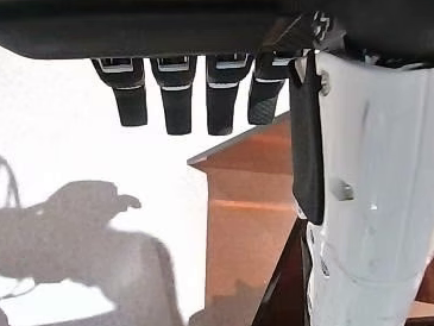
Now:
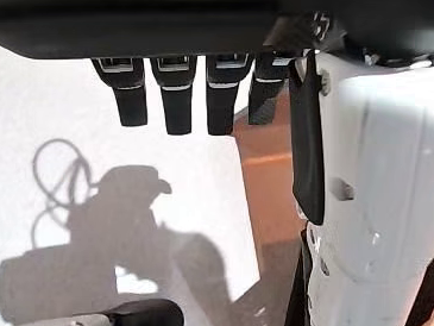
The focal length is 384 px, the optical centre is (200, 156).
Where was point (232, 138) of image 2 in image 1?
[204, 174]
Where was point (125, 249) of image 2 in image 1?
[57, 271]
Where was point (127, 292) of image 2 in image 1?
[46, 324]
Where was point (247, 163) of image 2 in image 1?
[215, 204]
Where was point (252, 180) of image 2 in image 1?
[216, 223]
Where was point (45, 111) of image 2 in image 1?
[7, 98]
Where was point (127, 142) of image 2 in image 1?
[90, 152]
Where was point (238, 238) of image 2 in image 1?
[188, 284]
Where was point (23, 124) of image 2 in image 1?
out of view
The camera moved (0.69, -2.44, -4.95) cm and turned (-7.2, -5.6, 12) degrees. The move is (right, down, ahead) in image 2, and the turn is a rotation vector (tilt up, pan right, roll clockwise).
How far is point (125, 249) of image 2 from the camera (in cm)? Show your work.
Same point in image 1: (57, 271)
Lens distortion: small
With the camera's turn undone = (57, 271) rotated by (7.2, 5.6, -12) degrees = (122, 240)
Shift in y = 240 − 249 = -9 px, too small to triangulate
Depth ≈ 54.7 cm
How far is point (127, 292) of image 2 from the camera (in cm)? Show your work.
Same point in image 1: (46, 324)
Lens distortion: small
With the camera's turn undone = (46, 324) rotated by (7.2, 5.6, -12) degrees = (124, 288)
Shift in y = 288 − 292 = -4 px, too small to triangulate
Depth ≈ 53.4 cm
